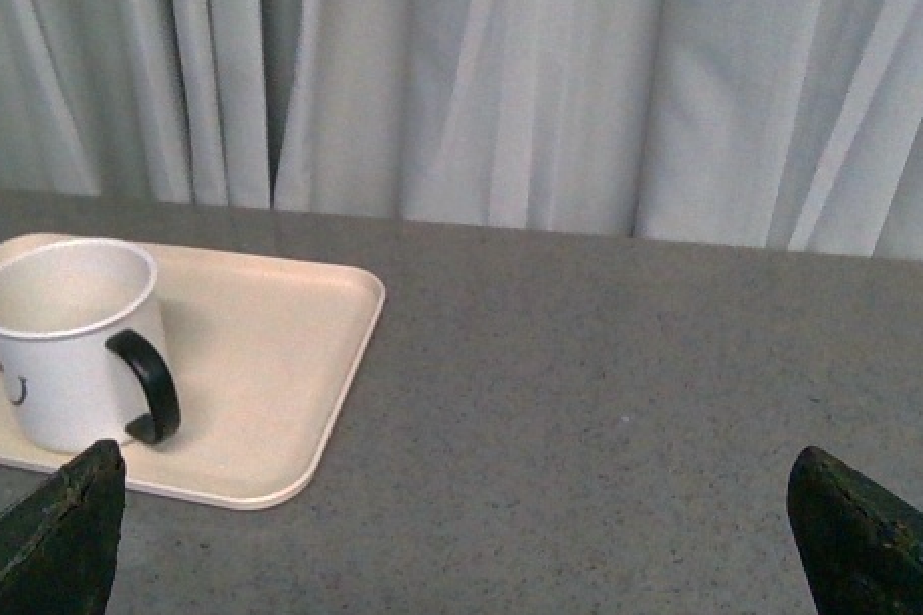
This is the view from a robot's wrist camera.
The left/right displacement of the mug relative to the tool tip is 16 cm left.
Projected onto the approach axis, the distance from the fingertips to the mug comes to 26 cm.
